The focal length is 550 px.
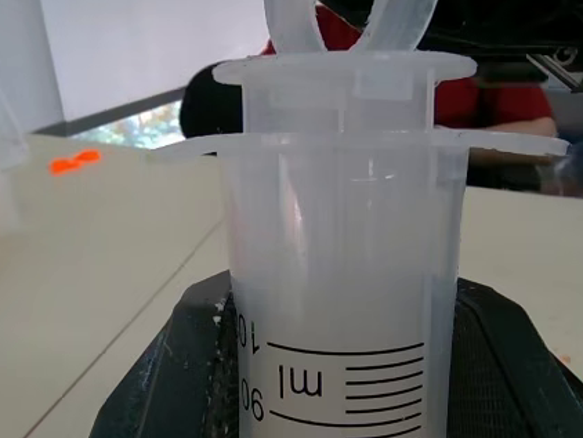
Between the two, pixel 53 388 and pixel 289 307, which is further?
pixel 53 388

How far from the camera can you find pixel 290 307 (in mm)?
76

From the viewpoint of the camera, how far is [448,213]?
3.10 inches

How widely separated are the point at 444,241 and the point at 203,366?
3.8 cm

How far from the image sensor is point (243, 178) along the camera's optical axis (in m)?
0.079

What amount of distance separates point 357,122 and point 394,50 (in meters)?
0.013

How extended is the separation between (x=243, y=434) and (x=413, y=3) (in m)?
0.070

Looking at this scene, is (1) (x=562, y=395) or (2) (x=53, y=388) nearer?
(1) (x=562, y=395)

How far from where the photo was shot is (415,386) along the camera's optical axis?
0.254 feet

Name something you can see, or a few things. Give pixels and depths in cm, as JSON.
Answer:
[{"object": "syringe", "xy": [346, 328], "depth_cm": 7.5}]

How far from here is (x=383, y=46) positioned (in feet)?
0.260

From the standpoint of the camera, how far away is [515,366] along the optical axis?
0.068 meters

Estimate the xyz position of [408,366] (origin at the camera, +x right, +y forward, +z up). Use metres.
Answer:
(0.017, 0.077, -0.021)

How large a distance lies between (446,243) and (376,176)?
0.052 feet

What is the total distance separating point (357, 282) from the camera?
75mm

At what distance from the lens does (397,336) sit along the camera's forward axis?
0.076 metres

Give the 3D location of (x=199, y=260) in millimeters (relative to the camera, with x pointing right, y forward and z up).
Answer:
(-78, 458, -36)
